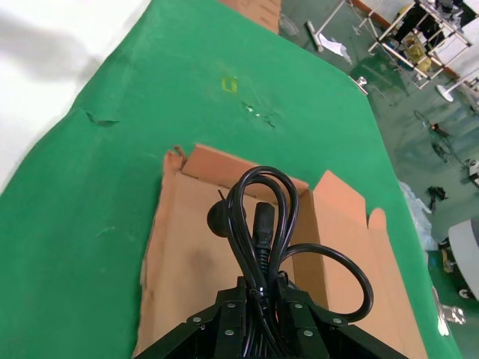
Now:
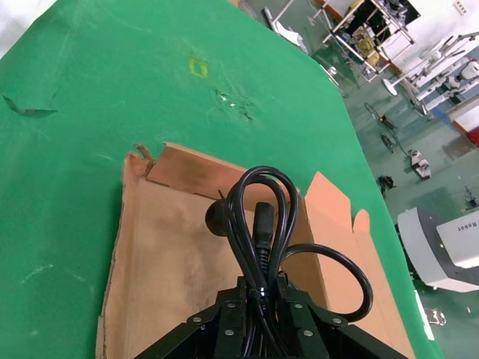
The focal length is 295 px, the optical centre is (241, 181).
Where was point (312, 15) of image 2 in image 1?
[357, 24]
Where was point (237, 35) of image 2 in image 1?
[266, 54]
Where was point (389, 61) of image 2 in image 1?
[443, 66]
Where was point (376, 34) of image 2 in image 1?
[428, 39]
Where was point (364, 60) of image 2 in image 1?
[414, 67]
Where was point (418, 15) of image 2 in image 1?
[476, 15]
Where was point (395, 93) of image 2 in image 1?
[451, 100]
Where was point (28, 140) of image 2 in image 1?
[100, 142]
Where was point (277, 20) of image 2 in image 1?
[319, 32]
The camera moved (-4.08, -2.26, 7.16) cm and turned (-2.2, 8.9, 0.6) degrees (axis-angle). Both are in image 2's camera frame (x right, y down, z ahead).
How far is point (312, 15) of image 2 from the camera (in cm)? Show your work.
Same point in image 1: (357, 24)
Lens distortion: small
With the camera's turn undone = (357, 24) rotated by (2.2, -8.9, -0.6) degrees = (307, 16)
Parallax in x = 307 - 312 = -5 px, too small to triangulate
Estimated depth ~ 437.5 cm
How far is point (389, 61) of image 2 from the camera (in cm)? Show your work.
Same point in image 1: (443, 66)
Lens distortion: small
With the camera's turn undone = (443, 66) rotated by (2.2, -8.9, -0.6) degrees = (383, 62)
Parallax in x = 383 - 389 = -6 px, too small to triangulate
Estimated depth ~ 422.3 cm
